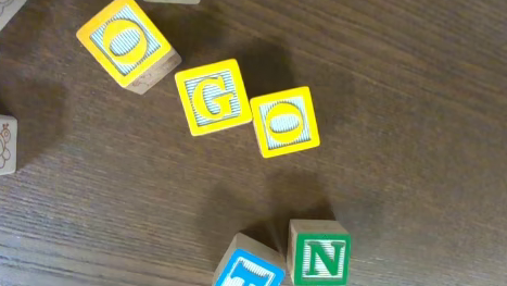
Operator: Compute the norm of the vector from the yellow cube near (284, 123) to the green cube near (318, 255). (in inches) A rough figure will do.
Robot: 3
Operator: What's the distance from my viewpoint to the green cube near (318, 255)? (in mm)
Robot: 189
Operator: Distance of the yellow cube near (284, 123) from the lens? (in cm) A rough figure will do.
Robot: 18
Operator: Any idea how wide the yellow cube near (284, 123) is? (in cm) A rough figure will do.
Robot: 3
